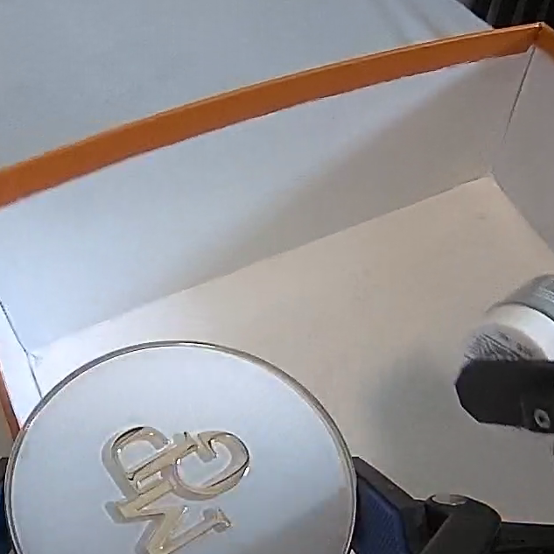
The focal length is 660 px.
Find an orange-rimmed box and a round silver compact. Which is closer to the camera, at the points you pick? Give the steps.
Orange-rimmed box: at (332, 221), depth: about 33.5 cm
Round silver compact: at (181, 487), depth: about 12.4 cm
Comparison: 12.4 < 33.5
Closer to the camera: round silver compact
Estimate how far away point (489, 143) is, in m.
0.338
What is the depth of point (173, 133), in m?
0.242
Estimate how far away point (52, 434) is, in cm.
12.9
